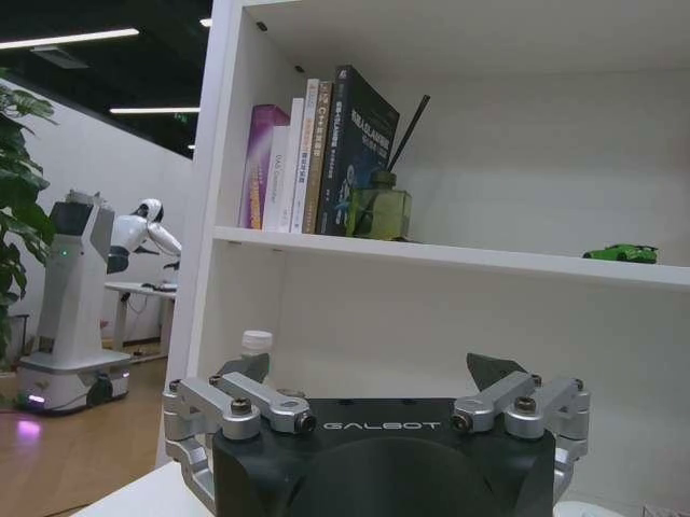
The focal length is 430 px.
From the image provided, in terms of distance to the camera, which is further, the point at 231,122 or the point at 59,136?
the point at 59,136

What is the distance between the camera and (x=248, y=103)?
2.179 feet

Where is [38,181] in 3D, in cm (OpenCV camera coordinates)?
(-149.2, -40.5, 204.4)

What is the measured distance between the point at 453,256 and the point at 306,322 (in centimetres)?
39.4

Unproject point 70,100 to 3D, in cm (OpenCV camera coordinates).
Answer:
(-424.3, -253.6, 649.5)

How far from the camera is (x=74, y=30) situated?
204.24 inches

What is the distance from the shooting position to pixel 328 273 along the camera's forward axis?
812mm

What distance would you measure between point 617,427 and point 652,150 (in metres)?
0.432

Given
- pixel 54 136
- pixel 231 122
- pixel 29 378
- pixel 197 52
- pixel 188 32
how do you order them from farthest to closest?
pixel 197 52 → pixel 188 32 → pixel 54 136 → pixel 29 378 → pixel 231 122

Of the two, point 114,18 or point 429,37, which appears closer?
point 429,37

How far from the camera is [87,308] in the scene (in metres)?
2.592

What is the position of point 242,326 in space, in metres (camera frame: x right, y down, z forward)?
(-0.174, 0.105, 0.713)

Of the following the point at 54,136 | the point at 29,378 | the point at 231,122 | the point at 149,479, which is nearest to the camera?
the point at 149,479

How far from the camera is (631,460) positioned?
0.638 meters

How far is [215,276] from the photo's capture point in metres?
0.632

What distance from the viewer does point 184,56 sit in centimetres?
538.0

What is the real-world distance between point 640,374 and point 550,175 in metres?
0.339

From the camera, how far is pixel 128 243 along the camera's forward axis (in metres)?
2.968

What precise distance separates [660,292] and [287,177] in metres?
0.592

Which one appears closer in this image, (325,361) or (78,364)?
(325,361)

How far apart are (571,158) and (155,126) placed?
6.916m

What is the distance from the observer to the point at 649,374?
63.7cm

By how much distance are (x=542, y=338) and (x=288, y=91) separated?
2.027 ft
